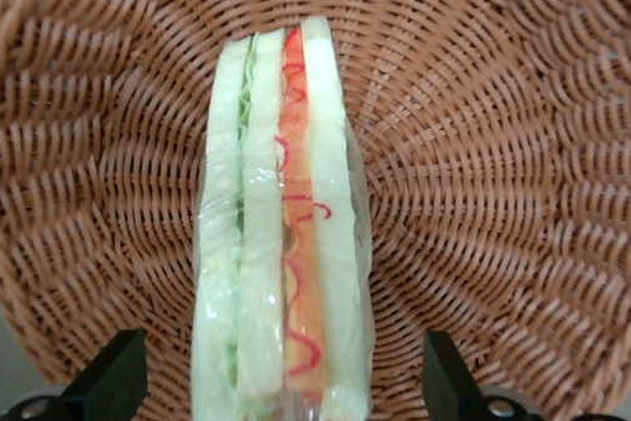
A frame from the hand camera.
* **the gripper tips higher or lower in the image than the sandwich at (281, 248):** lower
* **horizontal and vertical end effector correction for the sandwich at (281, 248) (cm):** left 0, up 4
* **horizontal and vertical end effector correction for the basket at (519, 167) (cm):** right 10, up 5
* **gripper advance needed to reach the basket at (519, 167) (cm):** 6
